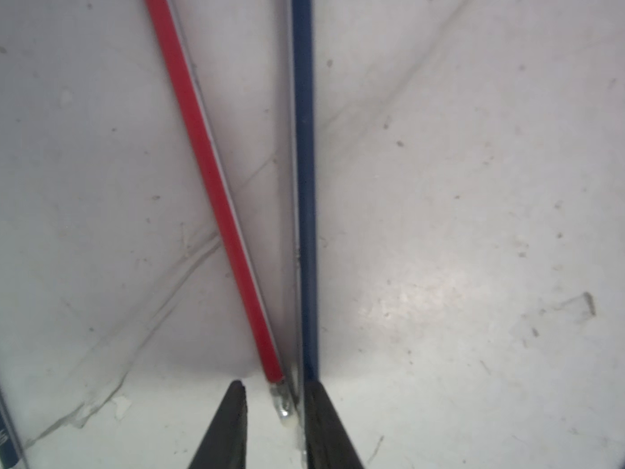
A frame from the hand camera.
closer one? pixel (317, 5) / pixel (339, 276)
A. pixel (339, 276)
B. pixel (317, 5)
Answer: B
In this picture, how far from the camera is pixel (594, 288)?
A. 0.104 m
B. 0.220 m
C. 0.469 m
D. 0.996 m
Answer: A
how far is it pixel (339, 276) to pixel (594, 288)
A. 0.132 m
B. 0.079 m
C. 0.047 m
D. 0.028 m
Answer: B
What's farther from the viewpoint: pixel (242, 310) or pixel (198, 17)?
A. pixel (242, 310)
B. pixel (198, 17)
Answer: A
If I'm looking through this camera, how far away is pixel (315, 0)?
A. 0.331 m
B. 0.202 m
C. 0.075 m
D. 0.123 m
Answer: C
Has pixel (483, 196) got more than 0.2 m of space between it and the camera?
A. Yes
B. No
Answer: B
